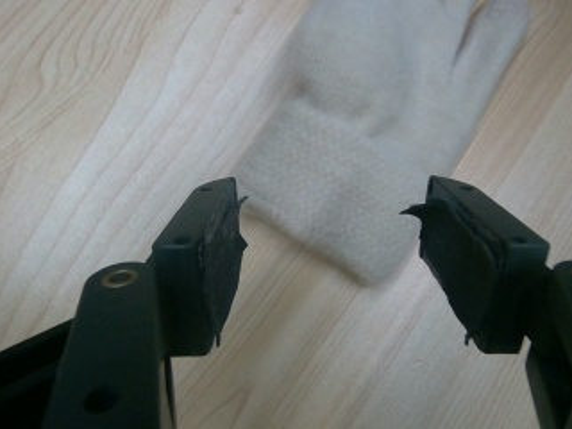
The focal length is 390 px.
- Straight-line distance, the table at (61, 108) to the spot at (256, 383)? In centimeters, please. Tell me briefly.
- Around 14.5 centimetres, point to point.
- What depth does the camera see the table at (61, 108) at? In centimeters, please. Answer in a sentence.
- It's roughly 17.5 centimetres from the lens.
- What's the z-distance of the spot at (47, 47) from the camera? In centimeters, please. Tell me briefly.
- Roughly 18.1 centimetres.
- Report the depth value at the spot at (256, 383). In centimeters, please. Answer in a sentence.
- Its depth is about 15.4 centimetres.
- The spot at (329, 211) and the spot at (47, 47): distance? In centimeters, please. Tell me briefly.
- Straight line: 14.9 centimetres.
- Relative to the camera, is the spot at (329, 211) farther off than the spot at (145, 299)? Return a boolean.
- True
